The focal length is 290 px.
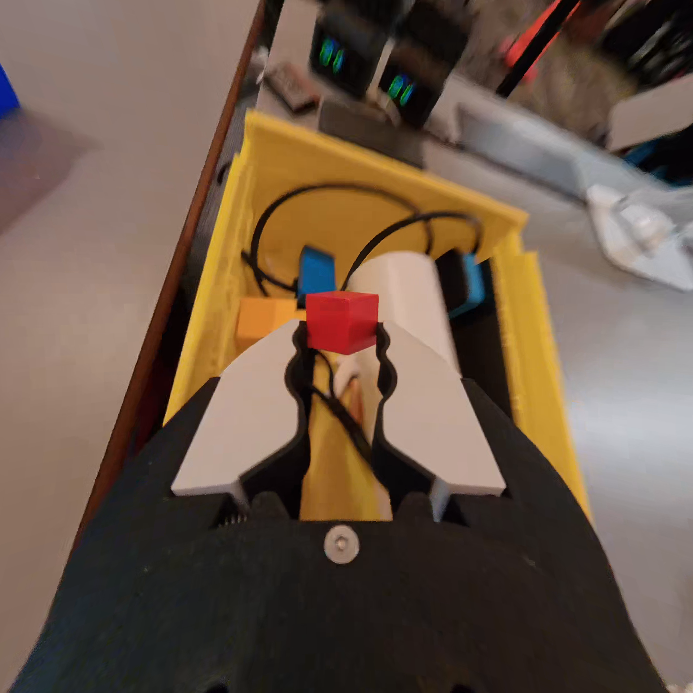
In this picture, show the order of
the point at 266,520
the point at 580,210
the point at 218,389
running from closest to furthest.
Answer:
1. the point at 266,520
2. the point at 218,389
3. the point at 580,210

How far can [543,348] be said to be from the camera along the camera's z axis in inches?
7.60

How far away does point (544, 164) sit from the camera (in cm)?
48.2

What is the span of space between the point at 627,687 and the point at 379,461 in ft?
0.162

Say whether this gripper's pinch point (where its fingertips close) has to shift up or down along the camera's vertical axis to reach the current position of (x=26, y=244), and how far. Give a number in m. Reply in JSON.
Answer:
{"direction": "up", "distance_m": 0.059}

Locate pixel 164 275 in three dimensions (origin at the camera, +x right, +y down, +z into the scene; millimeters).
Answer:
(-136, -53, 217)

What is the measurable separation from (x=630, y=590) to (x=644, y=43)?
5400 millimetres

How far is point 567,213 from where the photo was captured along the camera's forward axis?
459 mm

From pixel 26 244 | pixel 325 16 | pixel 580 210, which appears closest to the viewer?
pixel 26 244

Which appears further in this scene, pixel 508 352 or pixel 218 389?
pixel 508 352

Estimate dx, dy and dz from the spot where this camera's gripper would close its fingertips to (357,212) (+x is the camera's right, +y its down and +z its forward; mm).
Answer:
(10, -92, 78)

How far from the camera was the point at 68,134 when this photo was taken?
8.97 inches

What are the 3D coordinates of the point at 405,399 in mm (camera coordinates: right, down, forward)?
(17, 15, 85)

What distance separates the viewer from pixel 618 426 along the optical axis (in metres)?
0.342

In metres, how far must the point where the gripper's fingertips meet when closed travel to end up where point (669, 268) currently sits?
0.679

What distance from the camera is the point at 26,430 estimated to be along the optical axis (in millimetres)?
165

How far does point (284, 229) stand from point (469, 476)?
22.2 centimetres

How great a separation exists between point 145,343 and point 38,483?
0.093 metres

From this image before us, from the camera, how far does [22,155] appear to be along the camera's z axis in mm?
212

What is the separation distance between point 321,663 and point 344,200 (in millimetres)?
229

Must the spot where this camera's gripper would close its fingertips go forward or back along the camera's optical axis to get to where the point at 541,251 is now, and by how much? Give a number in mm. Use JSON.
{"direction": "forward", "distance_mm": 260}

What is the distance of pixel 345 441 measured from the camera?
0.735 feet

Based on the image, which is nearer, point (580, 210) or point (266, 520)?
point (266, 520)

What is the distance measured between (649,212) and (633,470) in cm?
51.2

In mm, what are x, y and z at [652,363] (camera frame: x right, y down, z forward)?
(426, 23, 406)

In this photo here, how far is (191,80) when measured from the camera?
0.286m
